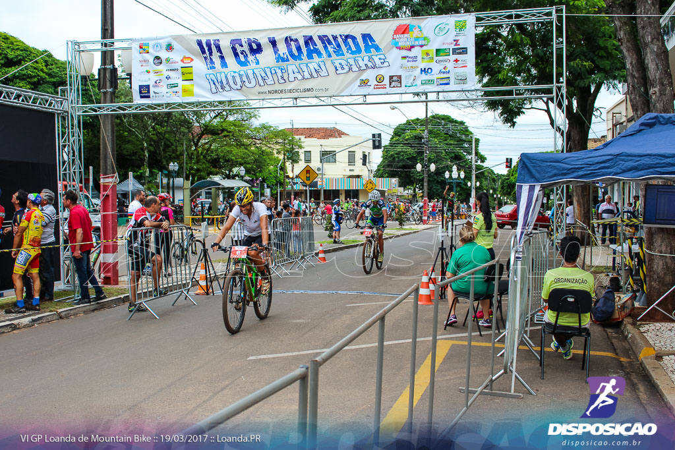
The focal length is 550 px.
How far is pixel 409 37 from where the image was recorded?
1263 centimetres

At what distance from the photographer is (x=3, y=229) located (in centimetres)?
1013

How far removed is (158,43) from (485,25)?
7.82m

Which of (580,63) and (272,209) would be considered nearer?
(580,63)

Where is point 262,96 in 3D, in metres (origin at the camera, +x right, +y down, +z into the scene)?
(-1.81, -3.09, 13.21)

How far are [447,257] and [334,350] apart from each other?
9781 millimetres

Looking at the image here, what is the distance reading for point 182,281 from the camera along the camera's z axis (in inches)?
397

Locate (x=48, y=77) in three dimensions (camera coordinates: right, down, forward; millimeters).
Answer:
(-17847, -9117, 33969)

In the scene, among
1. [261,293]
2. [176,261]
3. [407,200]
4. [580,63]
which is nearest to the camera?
[261,293]

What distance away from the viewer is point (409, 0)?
20.6m

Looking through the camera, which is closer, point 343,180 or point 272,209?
point 272,209

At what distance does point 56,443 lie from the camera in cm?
402

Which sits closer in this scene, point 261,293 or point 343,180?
point 261,293

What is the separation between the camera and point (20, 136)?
10578 mm

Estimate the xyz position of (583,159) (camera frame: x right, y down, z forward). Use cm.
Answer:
(297, -79, 666)

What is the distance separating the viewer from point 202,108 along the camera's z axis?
1324 centimetres

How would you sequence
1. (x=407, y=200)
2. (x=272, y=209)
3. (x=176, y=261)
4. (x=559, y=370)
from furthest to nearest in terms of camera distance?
(x=407, y=200) → (x=272, y=209) → (x=176, y=261) → (x=559, y=370)

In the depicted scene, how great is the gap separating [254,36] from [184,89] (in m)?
2.17

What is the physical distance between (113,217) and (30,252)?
10.4ft

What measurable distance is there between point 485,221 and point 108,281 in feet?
26.2

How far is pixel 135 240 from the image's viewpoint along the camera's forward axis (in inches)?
352

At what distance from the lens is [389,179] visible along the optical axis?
65125 millimetres

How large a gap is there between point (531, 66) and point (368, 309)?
1340 cm
